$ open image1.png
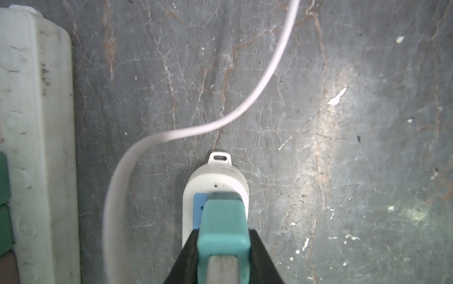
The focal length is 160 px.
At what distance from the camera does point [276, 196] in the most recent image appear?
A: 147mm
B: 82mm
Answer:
A: 147mm
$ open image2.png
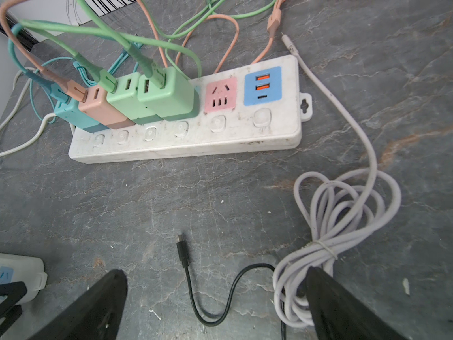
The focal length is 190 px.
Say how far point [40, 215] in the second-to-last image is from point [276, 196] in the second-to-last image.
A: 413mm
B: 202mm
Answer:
B: 202mm
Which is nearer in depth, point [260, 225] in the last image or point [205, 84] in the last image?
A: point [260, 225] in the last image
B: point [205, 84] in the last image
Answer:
A: point [260, 225] in the last image
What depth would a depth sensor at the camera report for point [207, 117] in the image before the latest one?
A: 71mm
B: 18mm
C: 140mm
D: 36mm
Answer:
C: 140mm
